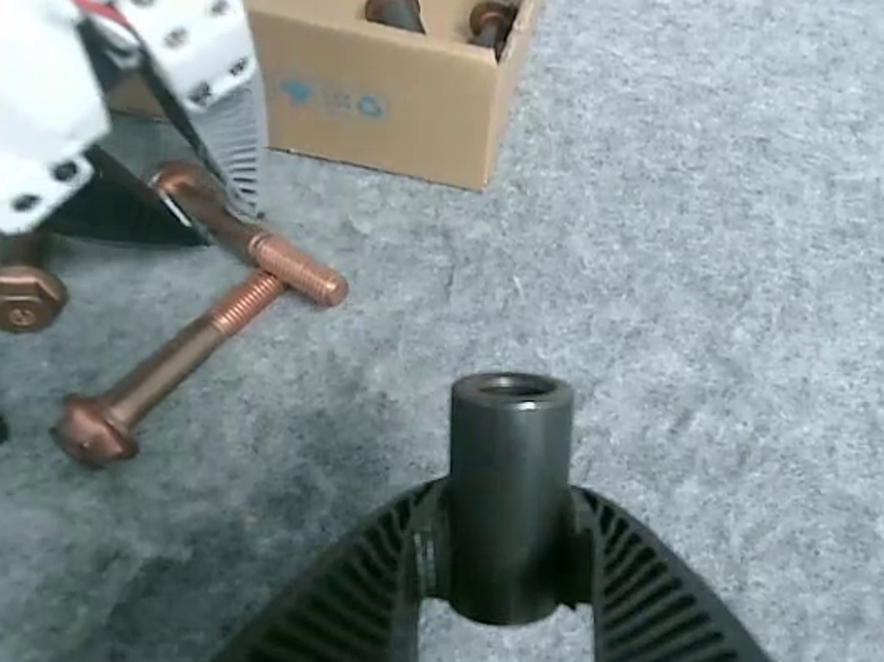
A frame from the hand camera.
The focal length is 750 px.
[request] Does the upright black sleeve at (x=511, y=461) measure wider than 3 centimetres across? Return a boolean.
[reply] false
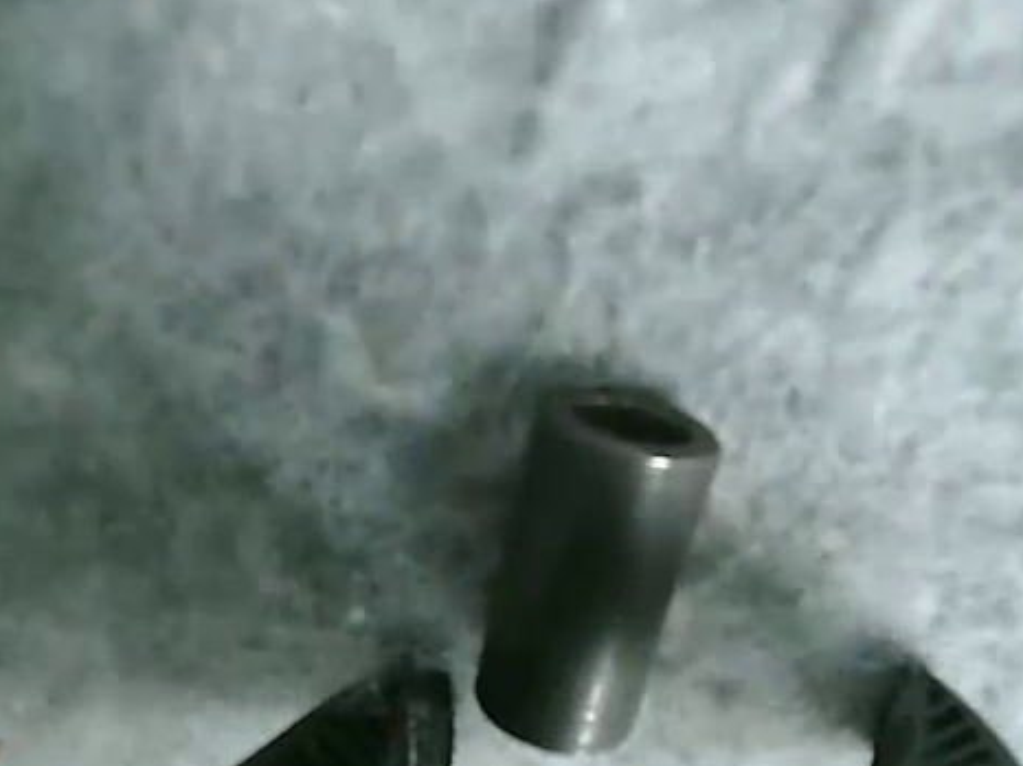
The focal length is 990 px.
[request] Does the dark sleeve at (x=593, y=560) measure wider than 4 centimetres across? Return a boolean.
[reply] false
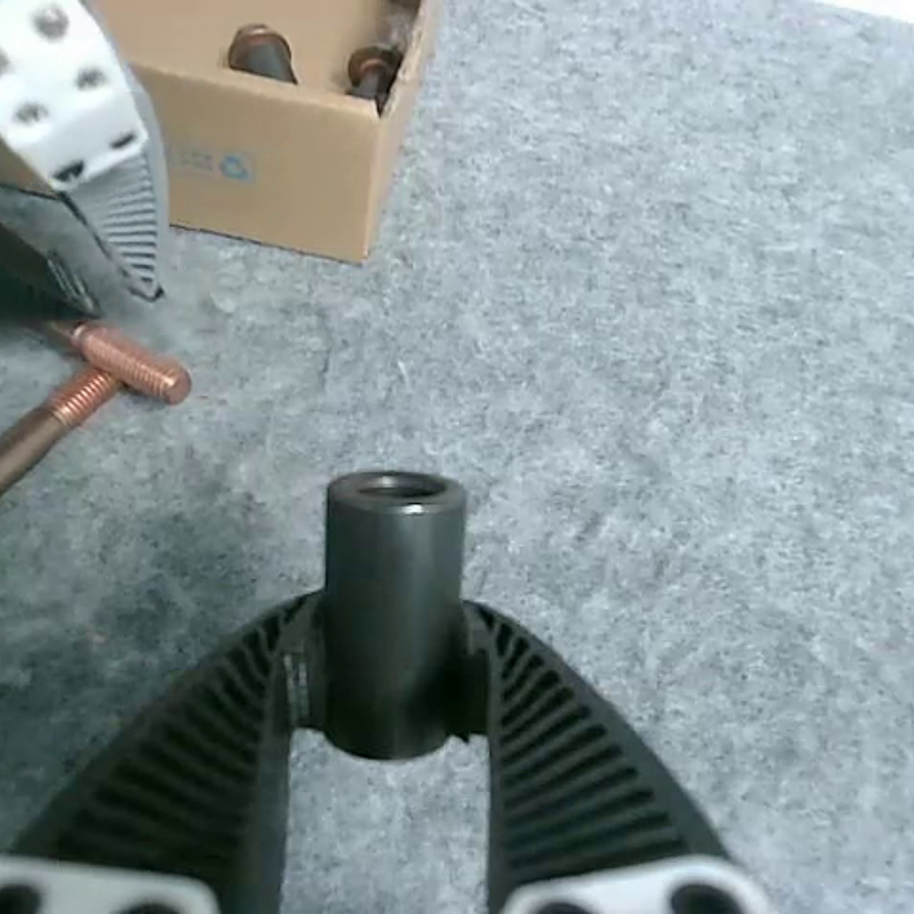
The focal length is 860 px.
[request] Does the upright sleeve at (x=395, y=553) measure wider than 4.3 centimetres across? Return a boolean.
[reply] false
